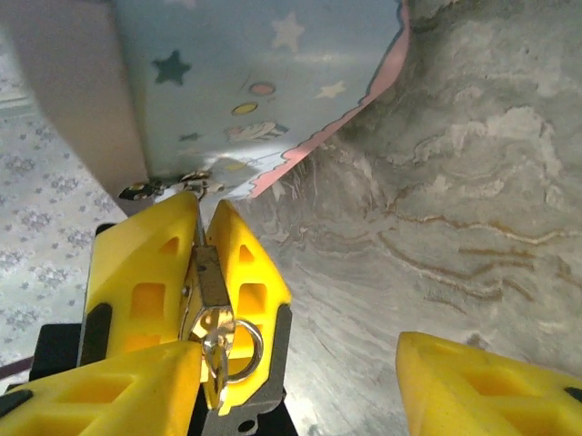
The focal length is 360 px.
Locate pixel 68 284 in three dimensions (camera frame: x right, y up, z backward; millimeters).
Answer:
(-432, -128, -680)

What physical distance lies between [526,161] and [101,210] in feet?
2.57

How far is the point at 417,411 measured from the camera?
0.08 m

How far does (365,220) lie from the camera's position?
0.480ft

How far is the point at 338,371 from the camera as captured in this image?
0.23 m

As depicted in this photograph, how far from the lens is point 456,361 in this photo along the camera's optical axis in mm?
74

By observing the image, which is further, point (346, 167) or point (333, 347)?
point (333, 347)

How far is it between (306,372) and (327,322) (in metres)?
0.11

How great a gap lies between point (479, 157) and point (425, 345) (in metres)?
0.05

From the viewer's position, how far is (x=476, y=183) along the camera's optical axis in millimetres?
92

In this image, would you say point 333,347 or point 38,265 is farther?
point 38,265

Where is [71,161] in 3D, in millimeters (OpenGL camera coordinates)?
(-455, 118, -725)

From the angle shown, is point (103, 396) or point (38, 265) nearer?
point (103, 396)

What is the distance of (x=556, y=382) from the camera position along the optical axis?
6.5cm

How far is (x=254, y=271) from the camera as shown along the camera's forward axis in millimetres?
112

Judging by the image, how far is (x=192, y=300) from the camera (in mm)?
95

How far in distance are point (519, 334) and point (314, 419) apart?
29.4 centimetres

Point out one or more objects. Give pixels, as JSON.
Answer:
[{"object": "thin metal ring", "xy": [245, 349]}]
